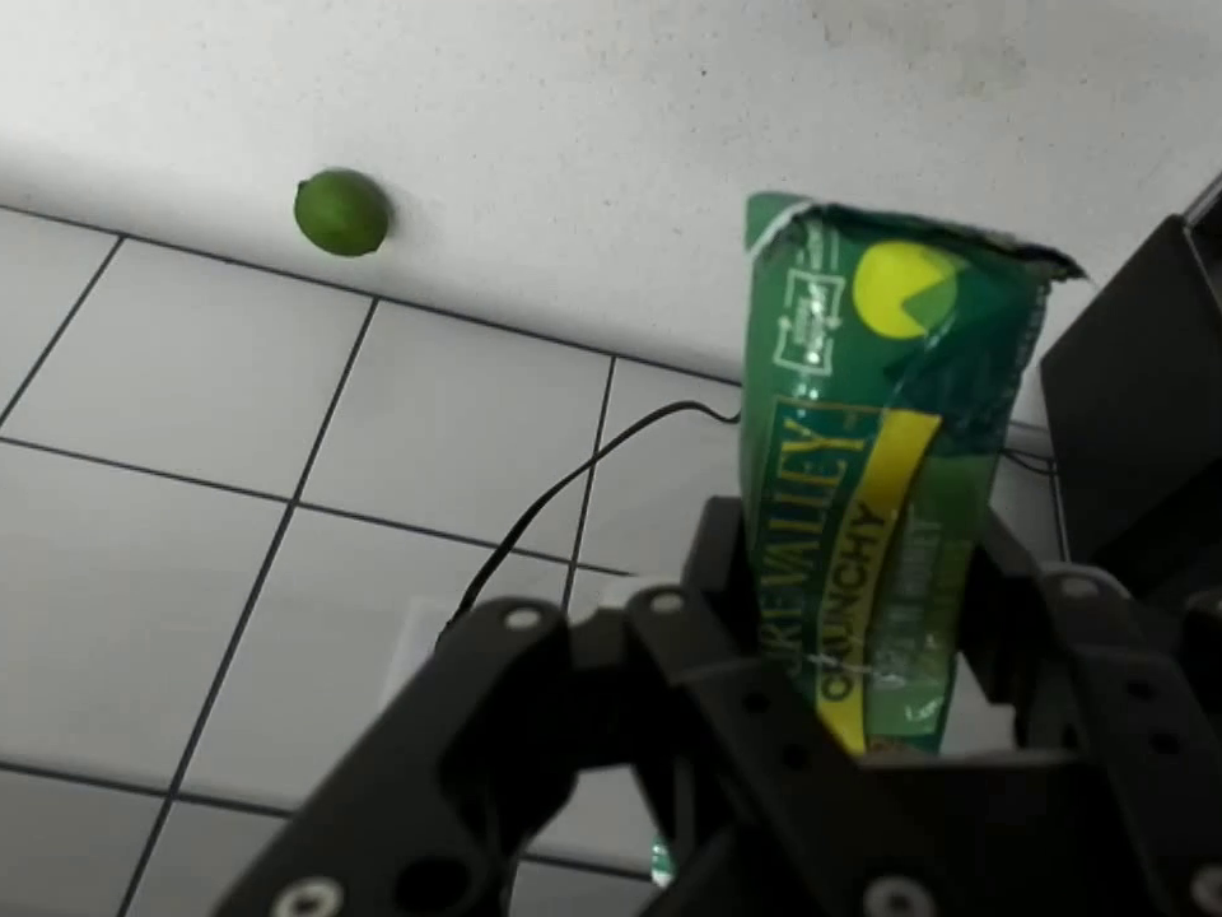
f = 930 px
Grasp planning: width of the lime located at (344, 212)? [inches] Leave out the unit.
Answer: 2.7
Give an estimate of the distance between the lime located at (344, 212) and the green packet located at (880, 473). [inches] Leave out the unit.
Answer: 23.7
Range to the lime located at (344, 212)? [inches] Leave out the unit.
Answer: 25.7
